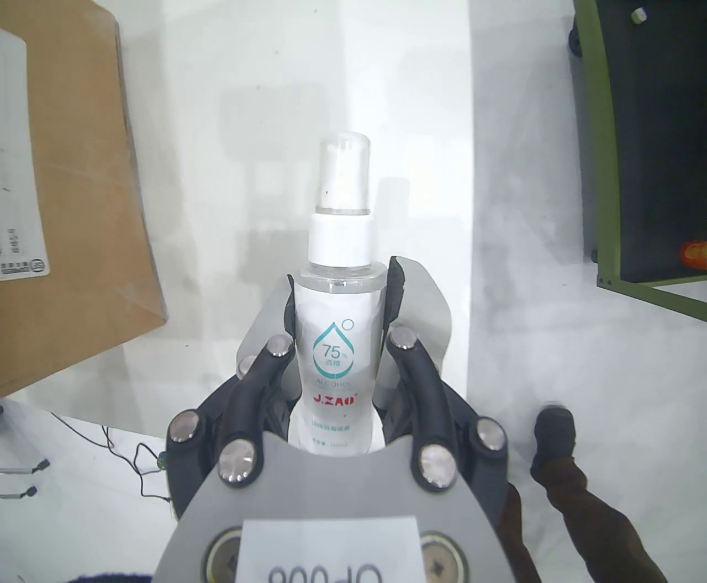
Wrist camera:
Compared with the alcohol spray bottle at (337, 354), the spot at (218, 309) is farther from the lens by 0.097 metres.
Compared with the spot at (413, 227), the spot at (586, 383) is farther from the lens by 0.545 metres.
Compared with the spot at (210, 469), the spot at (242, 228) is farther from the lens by 0.118 metres.
